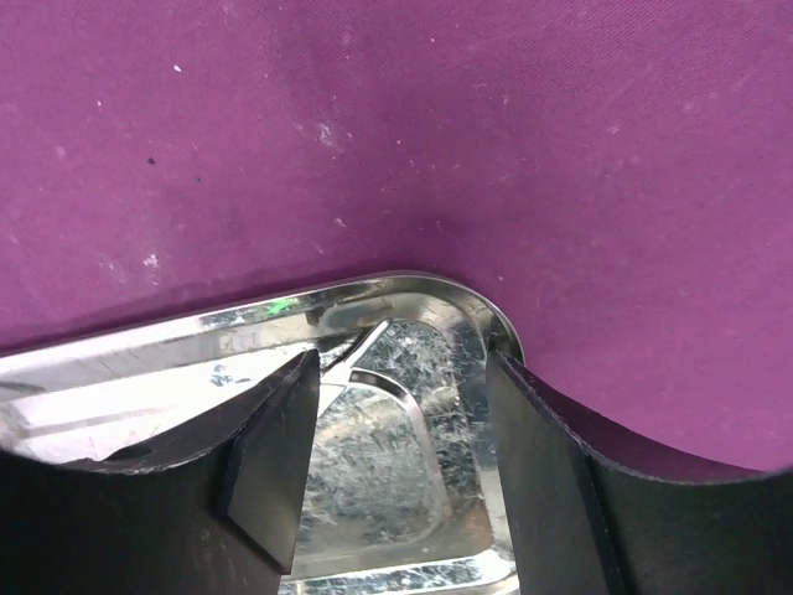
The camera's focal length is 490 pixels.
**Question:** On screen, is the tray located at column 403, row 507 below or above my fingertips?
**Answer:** below

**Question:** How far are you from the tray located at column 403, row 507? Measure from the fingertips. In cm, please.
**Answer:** roughly 7.2 cm

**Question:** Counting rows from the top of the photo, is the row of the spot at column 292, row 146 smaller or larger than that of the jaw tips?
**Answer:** smaller

